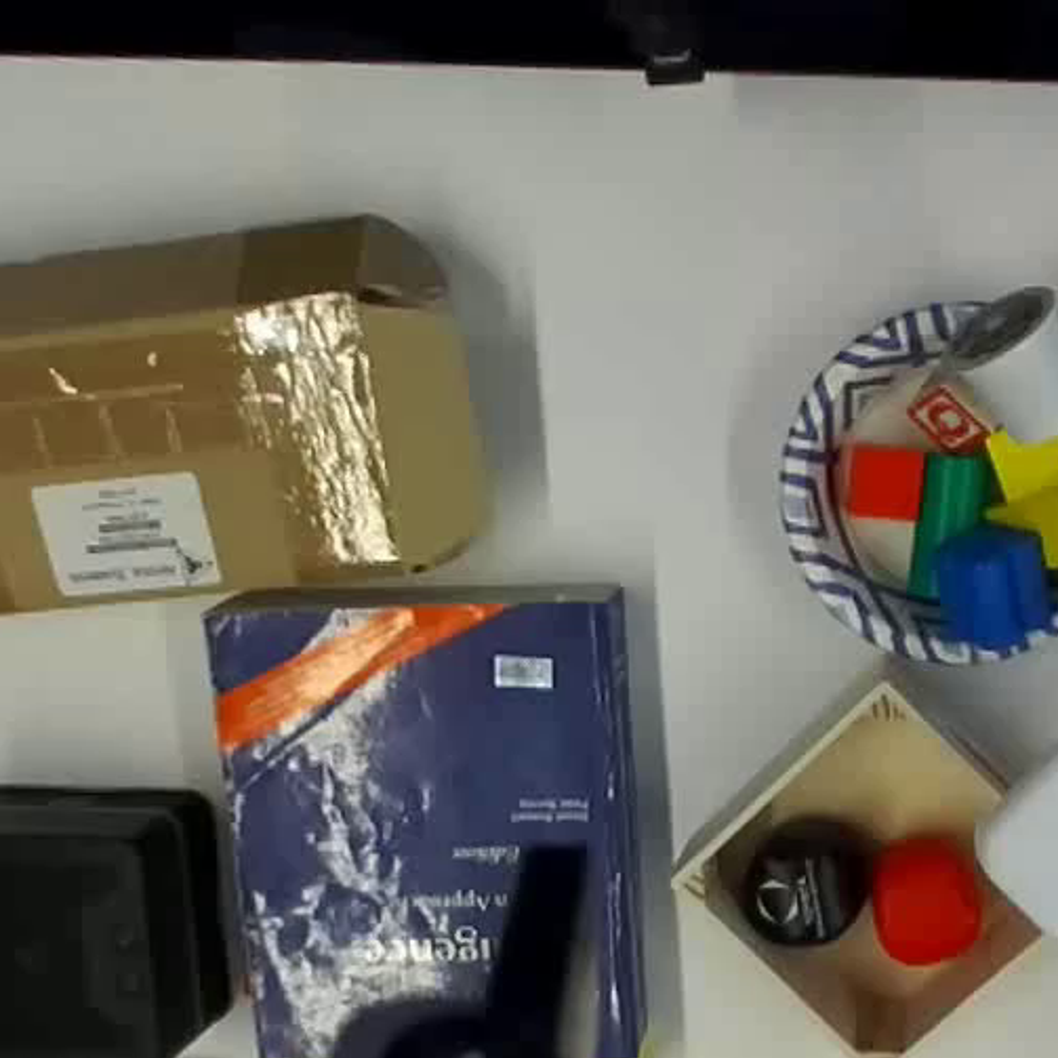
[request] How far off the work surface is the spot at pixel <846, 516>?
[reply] It's 0.000 m up.
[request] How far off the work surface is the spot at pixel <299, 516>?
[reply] It's 0.046 m up.
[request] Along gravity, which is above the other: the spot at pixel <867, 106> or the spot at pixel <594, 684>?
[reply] It's the spot at pixel <594, 684>.
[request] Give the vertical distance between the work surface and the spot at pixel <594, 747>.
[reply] Its height is 0.039 m.
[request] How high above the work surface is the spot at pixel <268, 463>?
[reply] It's 0.051 m up.
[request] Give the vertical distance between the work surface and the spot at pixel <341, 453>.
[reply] It's 0.052 m up.
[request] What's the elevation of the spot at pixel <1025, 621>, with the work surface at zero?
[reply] It's 0.029 m up.
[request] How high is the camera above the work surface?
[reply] It's 0.692 m up.
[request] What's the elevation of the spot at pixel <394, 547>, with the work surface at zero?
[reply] It's 0.042 m up.
